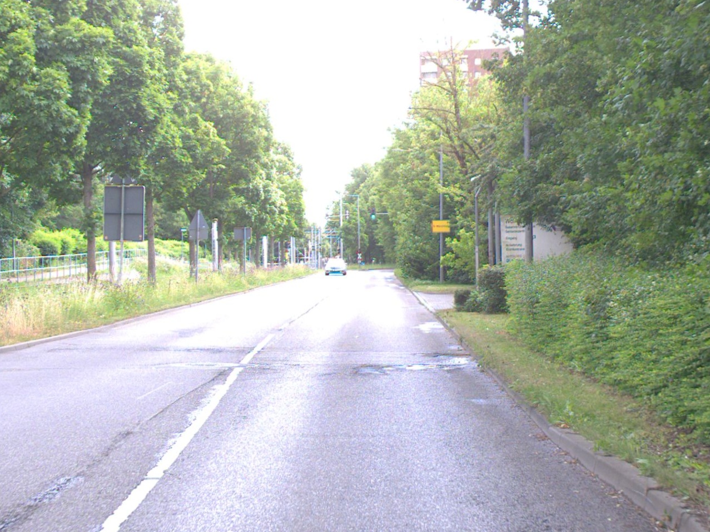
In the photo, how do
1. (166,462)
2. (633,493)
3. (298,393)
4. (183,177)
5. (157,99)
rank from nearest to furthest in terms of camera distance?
1. (633,493)
2. (166,462)
3. (298,393)
4. (157,99)
5. (183,177)

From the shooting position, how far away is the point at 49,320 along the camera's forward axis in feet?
119

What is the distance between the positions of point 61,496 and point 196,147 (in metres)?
50.7

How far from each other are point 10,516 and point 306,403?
894 centimetres

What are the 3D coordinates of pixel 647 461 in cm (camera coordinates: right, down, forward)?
(199, 133, 1298)

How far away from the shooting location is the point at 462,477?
13.5 m

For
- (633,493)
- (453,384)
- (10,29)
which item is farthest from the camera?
(10,29)

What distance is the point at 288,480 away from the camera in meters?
13.3

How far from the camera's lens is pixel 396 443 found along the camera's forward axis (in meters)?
15.9

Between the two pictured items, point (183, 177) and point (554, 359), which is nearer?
point (554, 359)

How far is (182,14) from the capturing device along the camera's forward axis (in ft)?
206

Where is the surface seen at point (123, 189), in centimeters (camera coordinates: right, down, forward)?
(-675, -223, 5551)

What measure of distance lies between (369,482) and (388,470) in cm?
81

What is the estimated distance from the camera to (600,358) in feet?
71.8

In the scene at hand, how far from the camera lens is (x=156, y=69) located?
49.5 meters

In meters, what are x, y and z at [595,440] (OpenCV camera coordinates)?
(1.92, 1.38, 15.14)

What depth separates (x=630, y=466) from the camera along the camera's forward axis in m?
13.1

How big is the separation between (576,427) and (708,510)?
553cm

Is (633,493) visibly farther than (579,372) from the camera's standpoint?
No

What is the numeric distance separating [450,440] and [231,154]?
157 ft

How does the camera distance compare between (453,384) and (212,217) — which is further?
(212,217)

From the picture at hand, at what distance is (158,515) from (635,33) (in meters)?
9.70

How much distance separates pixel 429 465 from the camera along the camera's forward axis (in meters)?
14.2
